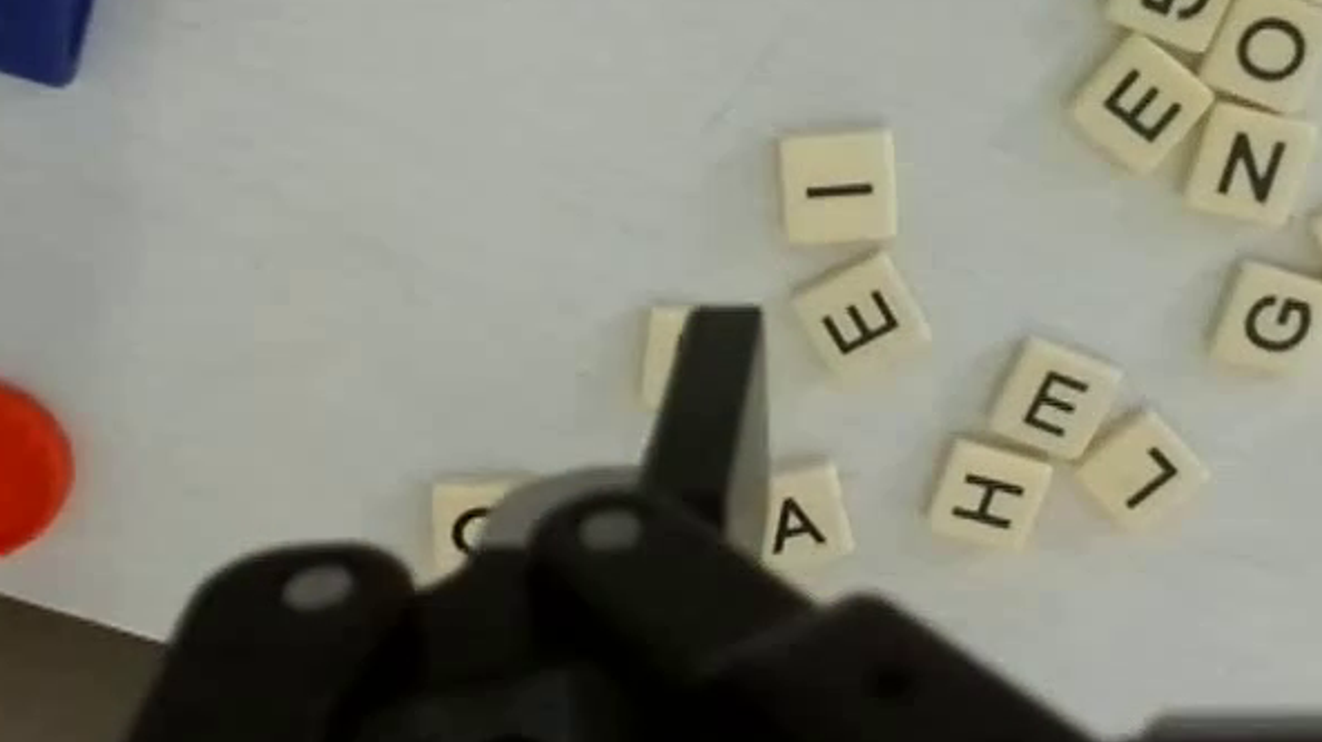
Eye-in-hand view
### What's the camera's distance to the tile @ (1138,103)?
About 268 mm

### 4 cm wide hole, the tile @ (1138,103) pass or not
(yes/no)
Yes

